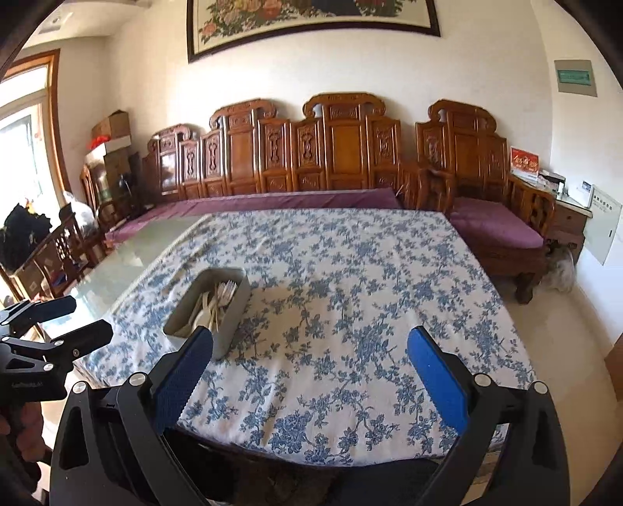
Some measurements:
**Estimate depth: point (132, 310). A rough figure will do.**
Point (132, 310) has a depth from the camera of 19 inches.

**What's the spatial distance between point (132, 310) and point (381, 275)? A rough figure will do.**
The Euclidean distance from point (132, 310) to point (381, 275) measures 25 inches.

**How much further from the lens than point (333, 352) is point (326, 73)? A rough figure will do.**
The difference in camera distance, point (326, 73) minus point (333, 352), is 32 inches.

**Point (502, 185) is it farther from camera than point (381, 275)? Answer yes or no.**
yes

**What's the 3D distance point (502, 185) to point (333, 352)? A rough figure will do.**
As the crow flies, point (502, 185) to point (333, 352) is 65 inches.

